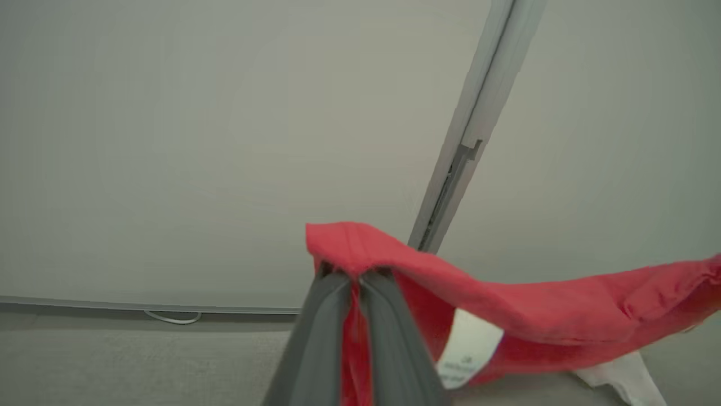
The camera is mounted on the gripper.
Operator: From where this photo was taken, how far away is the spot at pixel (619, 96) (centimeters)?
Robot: 44.3 centimeters.
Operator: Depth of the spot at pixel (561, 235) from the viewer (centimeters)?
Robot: 59.7 centimeters.
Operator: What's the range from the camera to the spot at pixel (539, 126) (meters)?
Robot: 0.453 meters.
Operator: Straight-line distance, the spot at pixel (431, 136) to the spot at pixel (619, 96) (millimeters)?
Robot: 328 millimeters.
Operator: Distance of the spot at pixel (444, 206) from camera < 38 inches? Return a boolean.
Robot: True
